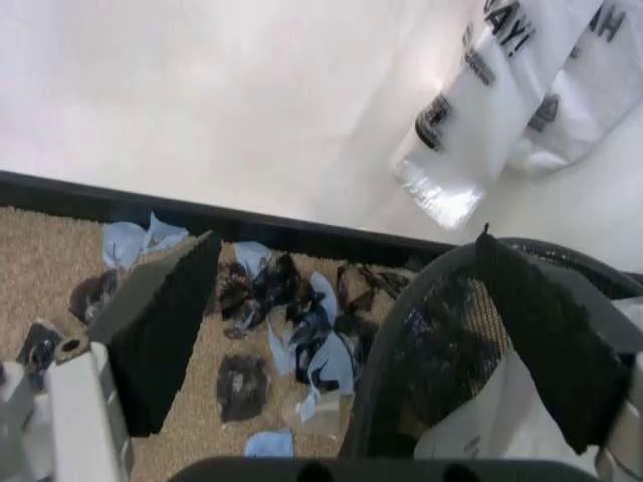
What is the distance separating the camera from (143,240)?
0.441 metres

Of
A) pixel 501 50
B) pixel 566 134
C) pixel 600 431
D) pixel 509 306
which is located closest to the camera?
pixel 600 431

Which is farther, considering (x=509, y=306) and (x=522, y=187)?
(x=522, y=187)

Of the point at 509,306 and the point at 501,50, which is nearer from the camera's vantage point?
the point at 509,306

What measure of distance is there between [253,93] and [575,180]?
381 mm

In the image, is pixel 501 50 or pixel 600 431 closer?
pixel 600 431

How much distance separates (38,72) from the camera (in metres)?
0.333

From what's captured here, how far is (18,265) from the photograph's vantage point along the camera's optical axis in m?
0.403

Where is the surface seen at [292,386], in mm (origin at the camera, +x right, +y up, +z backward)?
(-33, -131, -395)

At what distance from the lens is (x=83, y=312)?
0.392 m

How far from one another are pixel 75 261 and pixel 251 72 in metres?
0.303

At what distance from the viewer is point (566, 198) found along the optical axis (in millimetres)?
407

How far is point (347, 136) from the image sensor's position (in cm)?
35.9

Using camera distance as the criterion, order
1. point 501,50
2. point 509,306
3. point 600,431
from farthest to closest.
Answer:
1. point 501,50
2. point 509,306
3. point 600,431

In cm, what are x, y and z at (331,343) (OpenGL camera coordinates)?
(1.4, -9.5, -40.8)

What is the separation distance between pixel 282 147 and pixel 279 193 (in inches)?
2.23

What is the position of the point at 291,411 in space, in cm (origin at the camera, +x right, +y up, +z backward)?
(-3.3, -15.0, -38.4)

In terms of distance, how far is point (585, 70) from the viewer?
0.949 ft

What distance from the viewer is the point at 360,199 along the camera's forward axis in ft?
1.373

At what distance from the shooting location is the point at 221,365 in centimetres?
39.4

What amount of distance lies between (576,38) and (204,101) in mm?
325

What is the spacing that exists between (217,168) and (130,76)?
0.112 m

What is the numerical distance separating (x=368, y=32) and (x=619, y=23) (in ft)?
0.664
